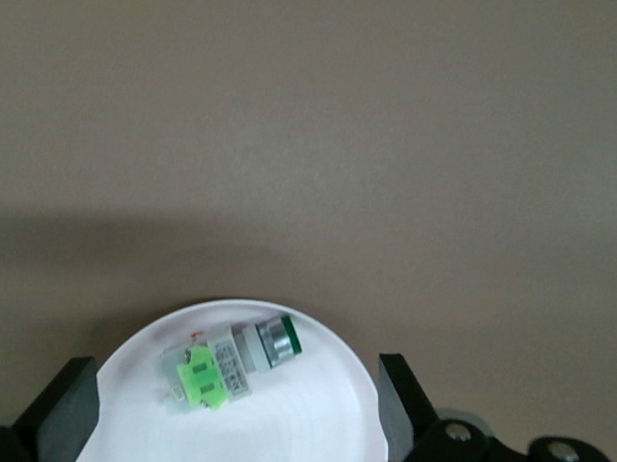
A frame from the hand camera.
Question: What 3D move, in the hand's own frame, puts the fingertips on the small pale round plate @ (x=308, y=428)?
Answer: right by 1.4 in, then down by 3.9 in, then forward by 4.6 in

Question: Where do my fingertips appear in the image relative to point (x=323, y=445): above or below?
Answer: above

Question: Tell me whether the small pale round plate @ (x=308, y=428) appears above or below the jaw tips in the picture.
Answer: below

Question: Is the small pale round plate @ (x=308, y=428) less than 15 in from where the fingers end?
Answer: yes

